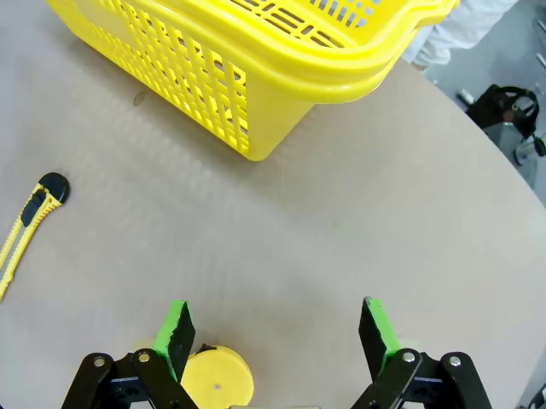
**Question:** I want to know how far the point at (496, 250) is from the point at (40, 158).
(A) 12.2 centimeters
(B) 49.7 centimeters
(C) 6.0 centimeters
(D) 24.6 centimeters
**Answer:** B

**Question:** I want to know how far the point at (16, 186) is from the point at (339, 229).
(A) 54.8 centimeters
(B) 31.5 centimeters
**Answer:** B

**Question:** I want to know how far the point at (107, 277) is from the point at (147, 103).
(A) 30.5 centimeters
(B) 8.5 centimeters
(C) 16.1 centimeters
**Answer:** C

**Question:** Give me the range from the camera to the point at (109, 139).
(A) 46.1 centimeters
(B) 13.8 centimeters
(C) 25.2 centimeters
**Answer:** C

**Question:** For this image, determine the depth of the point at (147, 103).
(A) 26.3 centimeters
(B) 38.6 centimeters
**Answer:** A

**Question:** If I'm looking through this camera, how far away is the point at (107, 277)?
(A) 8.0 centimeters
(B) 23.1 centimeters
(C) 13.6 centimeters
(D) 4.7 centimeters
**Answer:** B

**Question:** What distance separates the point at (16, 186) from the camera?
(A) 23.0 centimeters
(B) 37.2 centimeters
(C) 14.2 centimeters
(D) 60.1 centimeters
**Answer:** A

